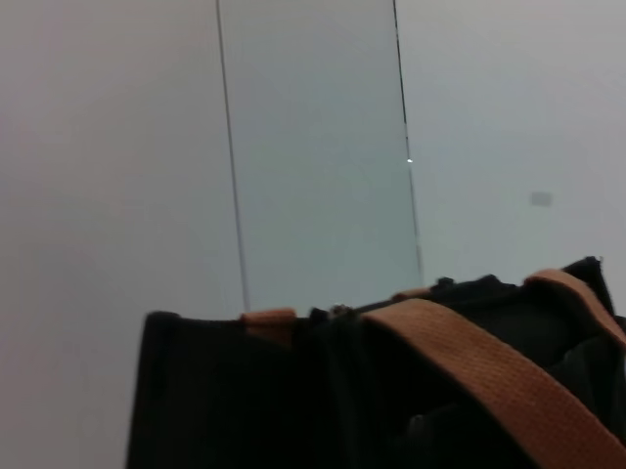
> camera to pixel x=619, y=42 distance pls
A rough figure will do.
77 cm
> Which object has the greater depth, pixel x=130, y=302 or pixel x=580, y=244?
pixel x=580, y=244
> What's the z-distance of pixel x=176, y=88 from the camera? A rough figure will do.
58 cm
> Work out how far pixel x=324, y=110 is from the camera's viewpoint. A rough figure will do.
80 cm
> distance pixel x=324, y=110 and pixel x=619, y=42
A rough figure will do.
39 cm
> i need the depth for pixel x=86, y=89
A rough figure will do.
50 cm
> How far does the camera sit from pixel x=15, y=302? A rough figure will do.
43 cm
